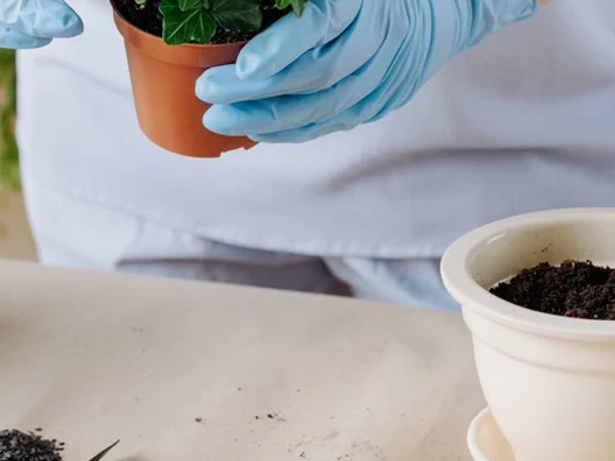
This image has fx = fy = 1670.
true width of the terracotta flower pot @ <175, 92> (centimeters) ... 9
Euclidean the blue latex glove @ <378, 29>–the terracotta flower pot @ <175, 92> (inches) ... 5
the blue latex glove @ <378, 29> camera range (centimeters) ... 90
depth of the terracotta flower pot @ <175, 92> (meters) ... 0.88
